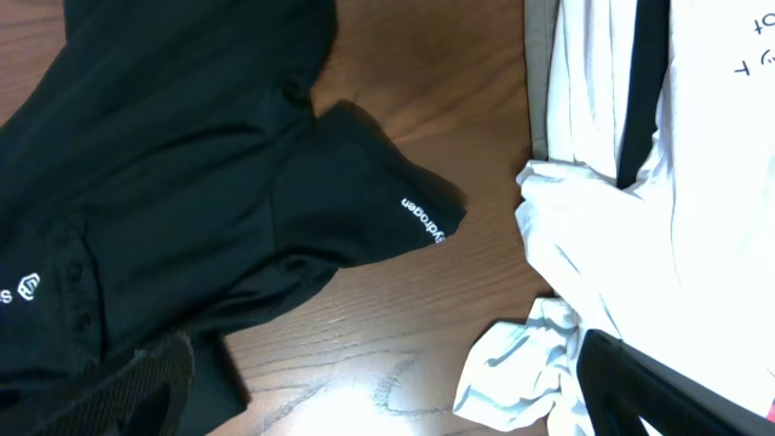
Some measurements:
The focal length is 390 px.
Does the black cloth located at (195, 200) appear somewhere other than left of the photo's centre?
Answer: no
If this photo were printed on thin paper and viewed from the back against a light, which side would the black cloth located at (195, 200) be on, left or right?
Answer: right
